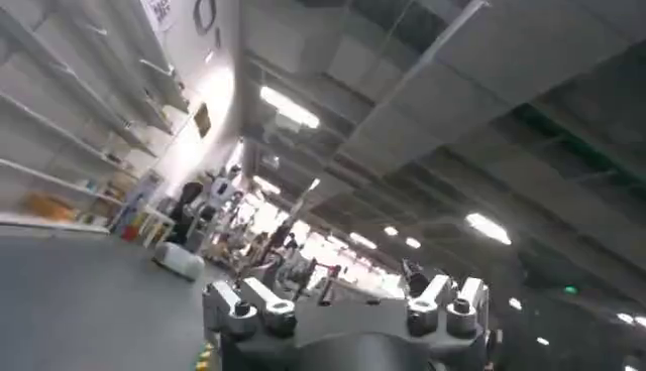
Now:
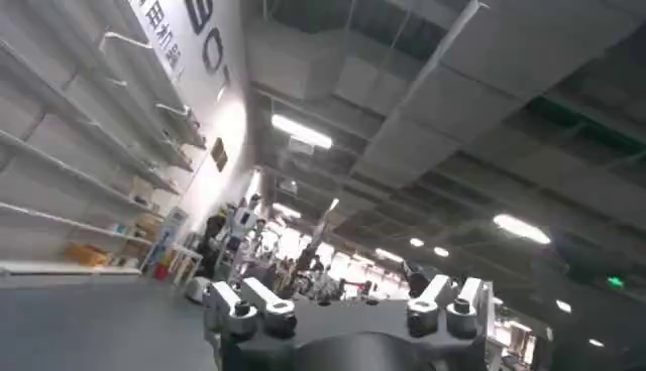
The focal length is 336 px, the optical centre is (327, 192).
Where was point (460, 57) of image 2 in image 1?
[456, 54]
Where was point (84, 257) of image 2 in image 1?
[47, 210]
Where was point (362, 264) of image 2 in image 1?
[336, 246]
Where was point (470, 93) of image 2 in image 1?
[461, 91]
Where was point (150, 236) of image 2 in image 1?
[122, 196]
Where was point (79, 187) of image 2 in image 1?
[47, 136]
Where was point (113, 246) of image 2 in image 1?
[80, 202]
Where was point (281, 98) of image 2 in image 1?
[271, 70]
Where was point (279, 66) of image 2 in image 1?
[273, 36]
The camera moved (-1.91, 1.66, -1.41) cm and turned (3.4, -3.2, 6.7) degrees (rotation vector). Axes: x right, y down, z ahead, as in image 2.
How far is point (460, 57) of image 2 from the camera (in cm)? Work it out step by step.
In image 1: (456, 54)
Lens distortion: small
Without the rotation = (456, 54) rotated by (-3.4, 3.2, -6.7) degrees = (459, 59)
Disparity in y = 59 - 57 = 2 px, too small to triangulate
Depth ≈ 285.4 cm
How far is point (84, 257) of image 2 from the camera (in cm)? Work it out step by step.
In image 1: (47, 210)
Lens distortion: small
Without the rotation = (47, 210) rotated by (-3.4, 3.2, -6.7) degrees = (80, 259)
Disparity in x = 80 - 84 = -4 px, too small to triangulate
Depth ≈ 283.3 cm
